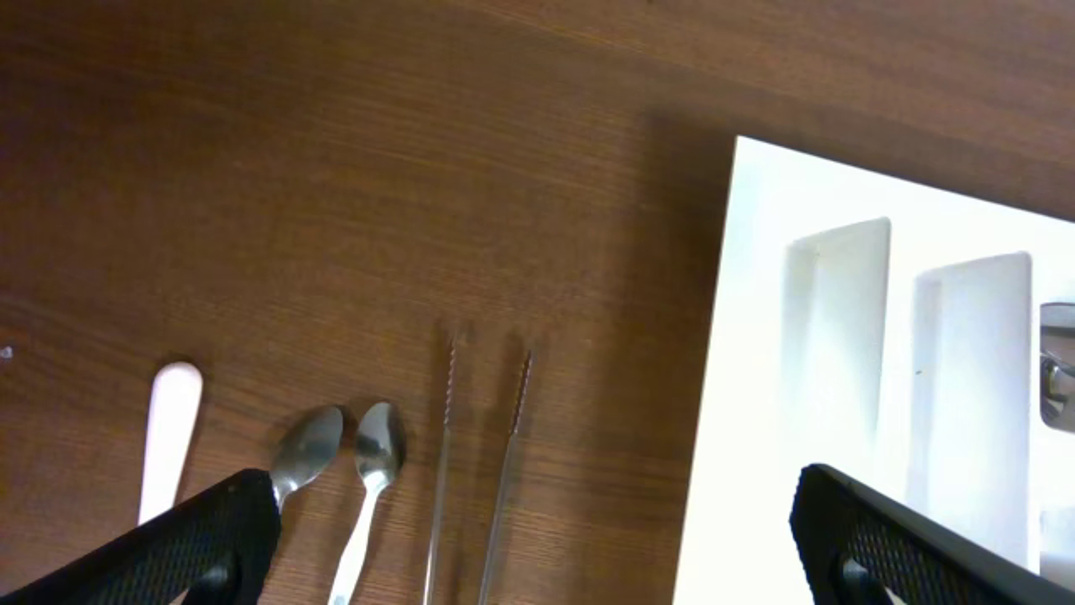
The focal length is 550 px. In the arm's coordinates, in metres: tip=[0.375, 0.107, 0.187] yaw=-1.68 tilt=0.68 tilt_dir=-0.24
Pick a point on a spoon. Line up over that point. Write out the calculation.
Spoon: pixel (382, 442)
Spot straight below the gripper: (496, 448)
Error right in the image ≈ -0.059 m
Error up in the image ≈ 0.003 m
Image right, in the arm's axes = (cos(yaw), sin(yaw)) = (cos(-1.68), sin(-1.68)) = (-0.109, -0.994)
Image up, in the arm's axes = (-sin(yaw), cos(yaw)) = (0.994, -0.109)
Move = error right × image right + error up × image up = -0.059 × (-0.109, -0.994) + 0.003 × (0.994, -0.109) = (0.009, 0.058) m
New position = tip + move = (0.375, 0.107) + (0.009, 0.058) = (0.384, 0.165) m
Length of the move = √(0.009² + 0.058²) = 0.059 m
Already lined up (within 0.02 m)? 0.059 ≥ 0.02, so no
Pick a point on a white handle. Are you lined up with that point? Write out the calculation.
White handle: pixel (177, 384)
Spot straight below the gripper: (496, 448)
Error right in the image ≈ -0.161 m
Error up in the image ≈ 0.031 m
Image right, in the arm's axes = (cos(yaw), sin(yaw)) = (cos(-1.68), sin(-1.68)) = (-0.109, -0.994)
Image up, in the arm's axes = (-sin(yaw), cos(yaw)) = (0.994, -0.109)
Move = error right × image right + error up × image up = -0.161 × (-0.109, -0.994) + 0.031 × (0.994, -0.109) = (0.048, 0.157) m
New position = tip + move = (0.375, 0.107) + (0.048, 0.157) = (0.423, 0.264) m
Length of the move = √(0.048² + 0.157²) = 0.164 m
Lined up (within 0.02 m)? 0.164 ≥ 0.02, so no
